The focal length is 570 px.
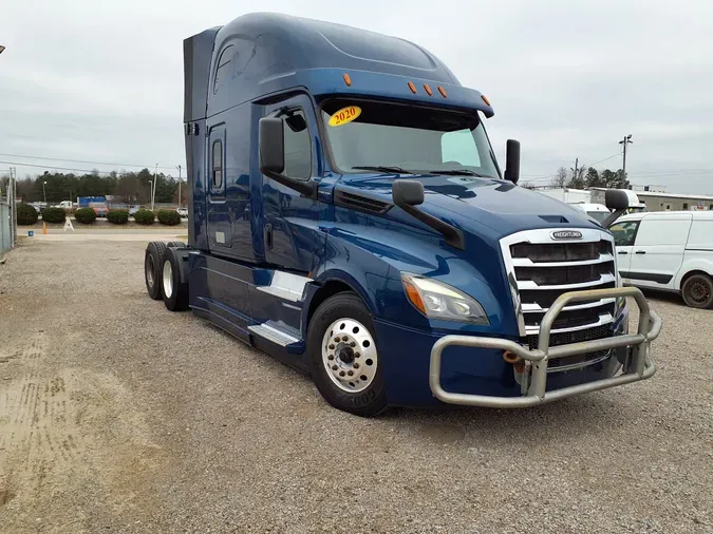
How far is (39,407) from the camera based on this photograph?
430 centimetres

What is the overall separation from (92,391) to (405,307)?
2.81 meters

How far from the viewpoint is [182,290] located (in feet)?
25.9

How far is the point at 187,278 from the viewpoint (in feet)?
26.0

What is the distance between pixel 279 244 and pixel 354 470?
7.92 ft

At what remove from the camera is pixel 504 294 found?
357cm

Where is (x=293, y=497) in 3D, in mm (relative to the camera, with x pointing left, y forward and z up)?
(341, 3057, -1240)

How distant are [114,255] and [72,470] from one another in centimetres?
1572

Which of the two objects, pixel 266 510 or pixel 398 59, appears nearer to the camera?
pixel 266 510

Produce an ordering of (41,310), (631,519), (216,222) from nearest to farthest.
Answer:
(631,519)
(216,222)
(41,310)

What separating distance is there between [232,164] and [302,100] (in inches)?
59.6

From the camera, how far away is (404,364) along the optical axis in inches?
147

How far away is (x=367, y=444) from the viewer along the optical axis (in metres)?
3.73

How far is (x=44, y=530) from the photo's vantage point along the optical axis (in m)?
2.71

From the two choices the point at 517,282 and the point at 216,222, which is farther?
the point at 216,222

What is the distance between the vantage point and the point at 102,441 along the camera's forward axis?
12.2 feet

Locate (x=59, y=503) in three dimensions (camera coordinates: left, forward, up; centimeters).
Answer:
(154, 295, -123)

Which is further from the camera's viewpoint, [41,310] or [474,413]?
[41,310]

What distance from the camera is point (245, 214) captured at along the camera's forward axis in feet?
19.0

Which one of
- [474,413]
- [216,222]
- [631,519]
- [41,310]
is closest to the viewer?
[631,519]

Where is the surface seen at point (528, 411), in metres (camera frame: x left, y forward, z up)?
(-1.33, 4.39, -1.11)

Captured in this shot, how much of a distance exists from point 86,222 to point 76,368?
132 ft

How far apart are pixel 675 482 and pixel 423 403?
153 cm
